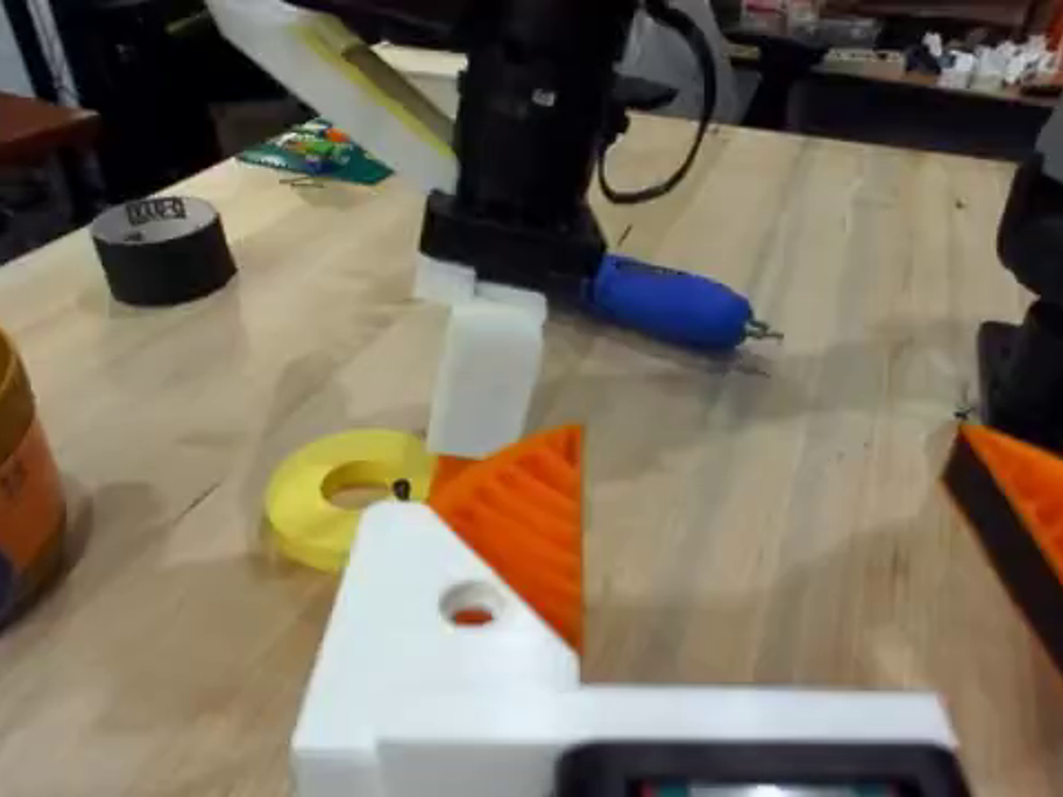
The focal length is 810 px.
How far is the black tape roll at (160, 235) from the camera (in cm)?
54.0
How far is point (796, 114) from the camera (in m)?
1.880
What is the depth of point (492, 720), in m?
0.104
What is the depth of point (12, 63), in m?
2.703
